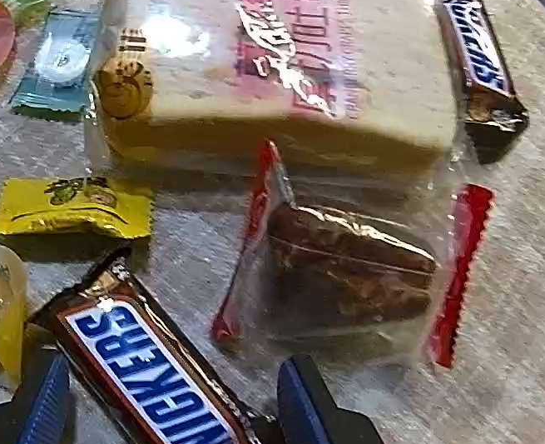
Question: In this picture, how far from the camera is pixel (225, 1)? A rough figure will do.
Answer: Roughly 0.14 meters.

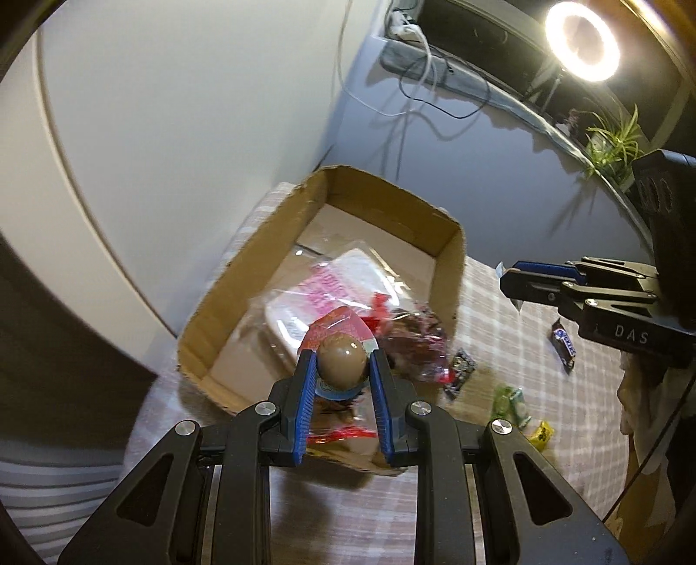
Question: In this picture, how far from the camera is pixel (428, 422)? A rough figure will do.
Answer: Roughly 0.07 meters.

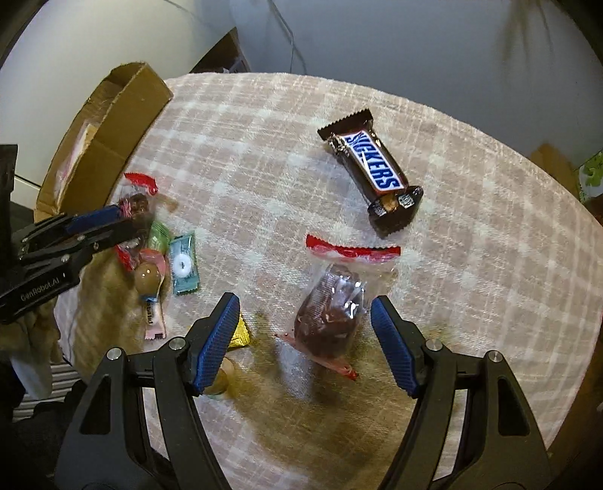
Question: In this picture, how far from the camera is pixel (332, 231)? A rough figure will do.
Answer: Roughly 0.15 meters.

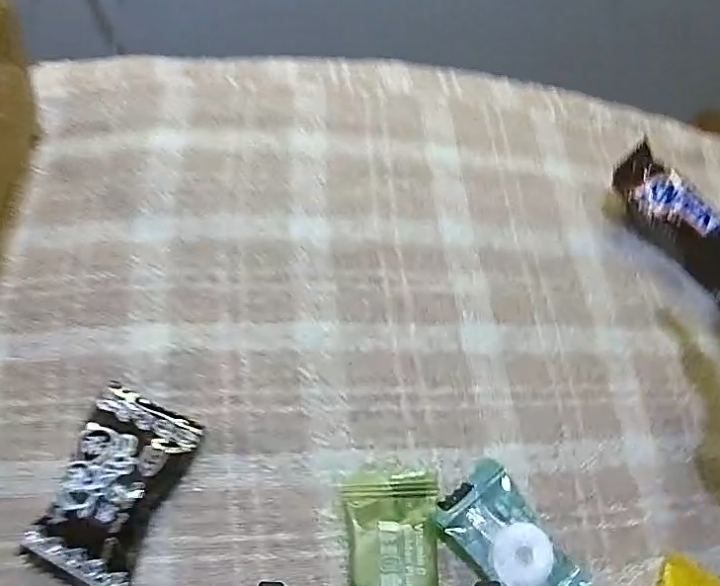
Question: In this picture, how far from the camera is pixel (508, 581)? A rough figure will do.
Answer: Roughly 0.14 meters.

